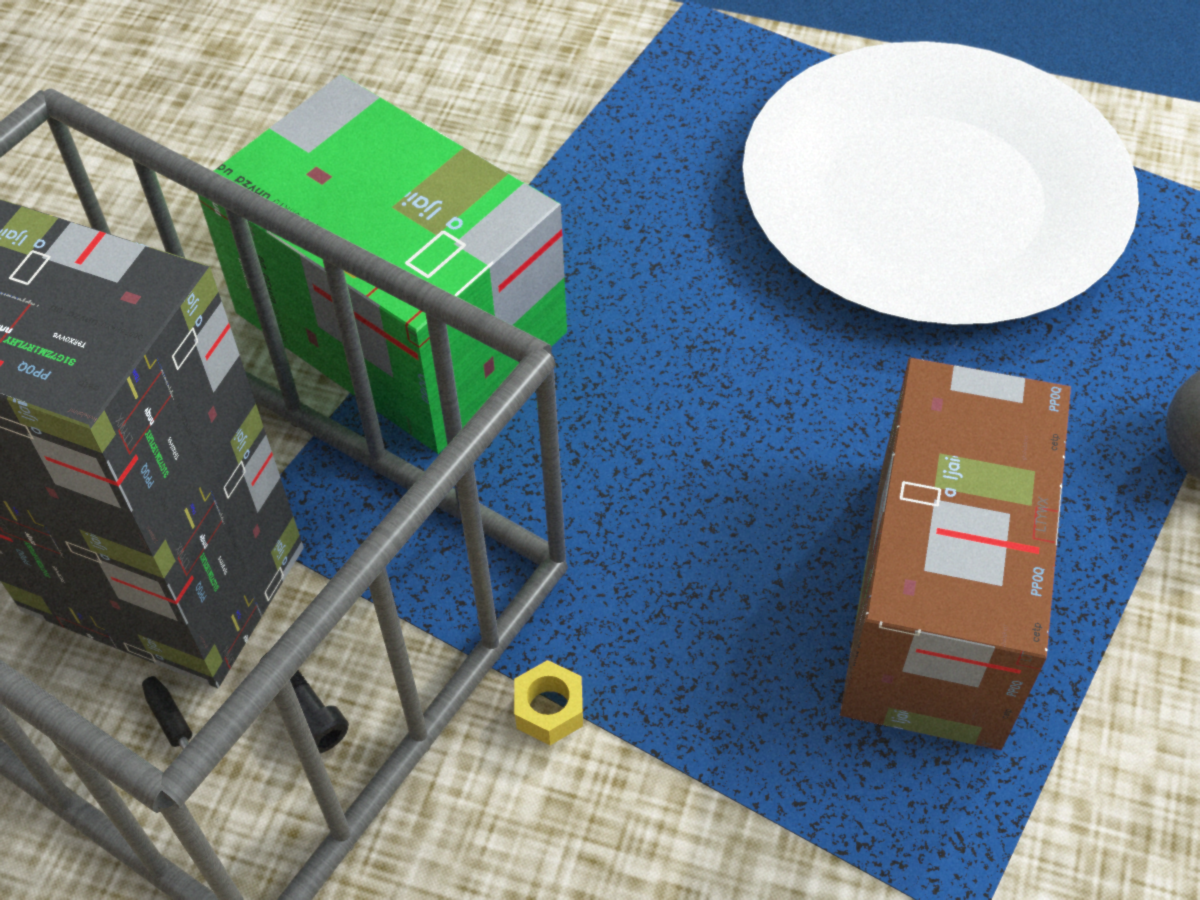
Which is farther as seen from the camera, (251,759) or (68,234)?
(251,759)

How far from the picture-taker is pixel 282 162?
651 mm

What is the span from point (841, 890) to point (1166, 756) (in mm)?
138

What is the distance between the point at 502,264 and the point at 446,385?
78 millimetres

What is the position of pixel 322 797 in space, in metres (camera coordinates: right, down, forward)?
(-0.094, 0.118, 0.523)

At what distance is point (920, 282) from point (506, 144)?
221 millimetres

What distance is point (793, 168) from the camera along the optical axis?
74.8 centimetres

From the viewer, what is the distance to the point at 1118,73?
2173 millimetres

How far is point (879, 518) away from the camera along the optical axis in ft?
1.892

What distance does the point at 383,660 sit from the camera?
2.009ft

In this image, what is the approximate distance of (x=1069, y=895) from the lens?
55.5cm

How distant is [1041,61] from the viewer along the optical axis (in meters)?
2.189

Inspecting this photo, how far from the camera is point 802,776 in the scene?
0.581 meters

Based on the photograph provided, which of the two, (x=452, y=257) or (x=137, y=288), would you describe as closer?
(x=137, y=288)

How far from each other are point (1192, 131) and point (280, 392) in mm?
470

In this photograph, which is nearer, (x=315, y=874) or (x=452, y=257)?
(x=315, y=874)

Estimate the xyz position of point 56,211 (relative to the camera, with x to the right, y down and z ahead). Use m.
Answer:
(-0.267, -0.117, 0.755)
